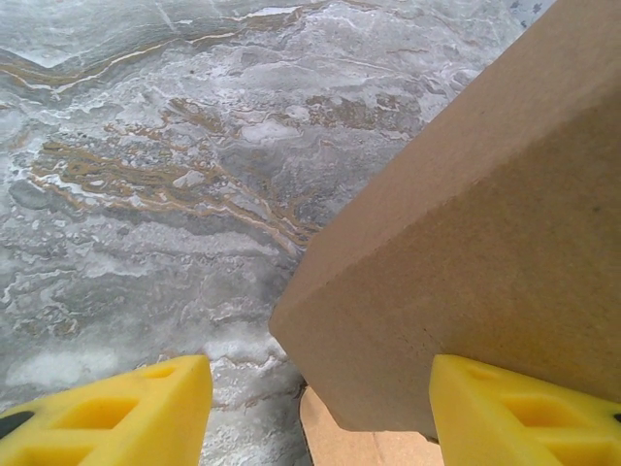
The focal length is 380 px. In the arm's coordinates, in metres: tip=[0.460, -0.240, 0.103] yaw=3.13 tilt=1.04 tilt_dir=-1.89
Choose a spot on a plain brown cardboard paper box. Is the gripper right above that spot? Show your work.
Plain brown cardboard paper box: pixel (475, 251)
Where the gripper would land: (230, 407)
Error right in the image ≈ 0.011 m
Error up in the image ≈ 0.017 m
Image right, in the arm's axes = (cos(yaw), sin(yaw)) = (cos(3.13), sin(3.13)) = (-1.000, 0.012)
Image up, in the arm's axes = (-sin(yaw), cos(yaw)) = (-0.012, -1.000)
Move = error right · image right + error up · image up = 0.011 · (-1.000, 0.012) + 0.017 · (-0.012, -1.000) = (-0.011, -0.017) m
Goal = tip + move = (0.460, -0.240) + (-0.011, -0.017) = (0.449, -0.257) m
Distance to move = √((-0.011)² + (-0.017)²) = 0.02025 m
Lined up (within 0.02 m)? 0.02025 ≥ 0.02, so no
